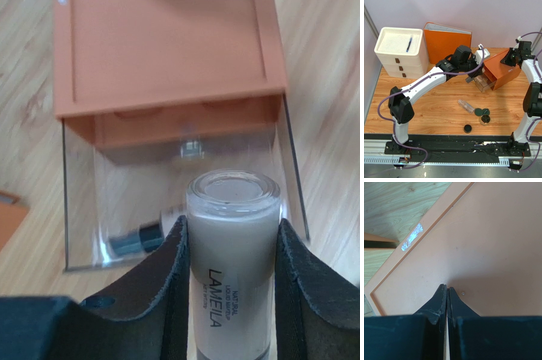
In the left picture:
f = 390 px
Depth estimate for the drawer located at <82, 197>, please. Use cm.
41.9
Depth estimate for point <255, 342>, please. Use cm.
13.5
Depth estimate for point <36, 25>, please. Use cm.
47.5
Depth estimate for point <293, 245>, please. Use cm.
11.1
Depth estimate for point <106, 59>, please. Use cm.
28.7
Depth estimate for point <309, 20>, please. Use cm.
42.5
